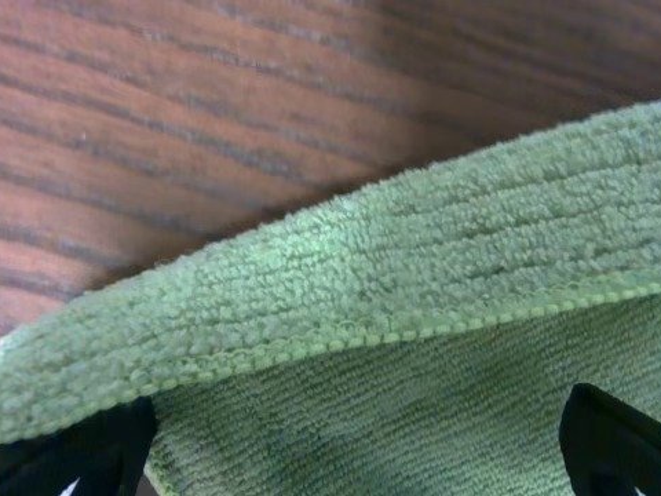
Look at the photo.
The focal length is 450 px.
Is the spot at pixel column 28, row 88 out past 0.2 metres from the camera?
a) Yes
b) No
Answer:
b
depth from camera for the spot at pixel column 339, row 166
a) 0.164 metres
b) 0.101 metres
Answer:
b
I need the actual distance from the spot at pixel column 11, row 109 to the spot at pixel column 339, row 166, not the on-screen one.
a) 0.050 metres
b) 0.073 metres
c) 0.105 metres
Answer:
b
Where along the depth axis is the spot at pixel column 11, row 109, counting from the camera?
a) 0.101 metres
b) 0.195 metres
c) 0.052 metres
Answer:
a
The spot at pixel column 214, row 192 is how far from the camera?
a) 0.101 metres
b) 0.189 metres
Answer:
a
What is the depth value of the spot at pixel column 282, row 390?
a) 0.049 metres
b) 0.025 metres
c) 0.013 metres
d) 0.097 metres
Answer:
d
